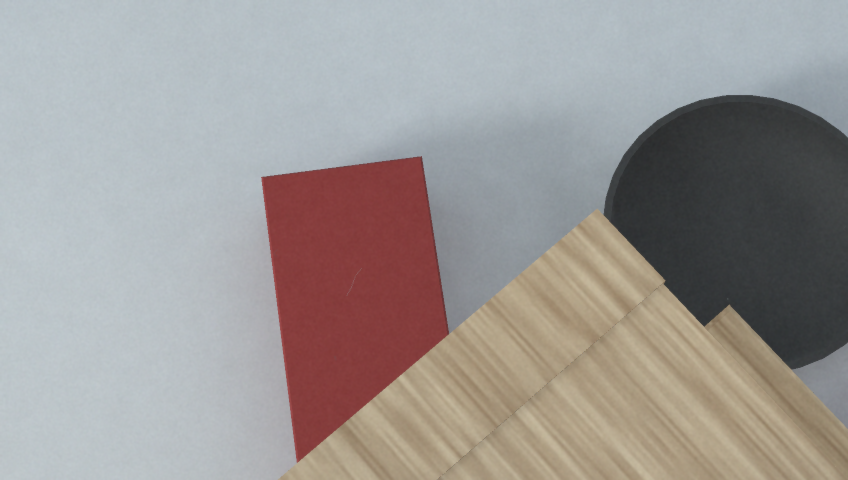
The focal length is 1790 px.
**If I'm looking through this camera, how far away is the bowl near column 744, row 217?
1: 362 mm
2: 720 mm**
2

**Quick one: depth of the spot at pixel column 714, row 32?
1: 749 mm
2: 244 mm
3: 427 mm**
1

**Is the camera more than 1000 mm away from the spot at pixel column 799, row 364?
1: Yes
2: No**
2

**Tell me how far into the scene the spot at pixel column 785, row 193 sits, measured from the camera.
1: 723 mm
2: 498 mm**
1

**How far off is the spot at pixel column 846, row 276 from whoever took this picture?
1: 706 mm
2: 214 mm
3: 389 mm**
1

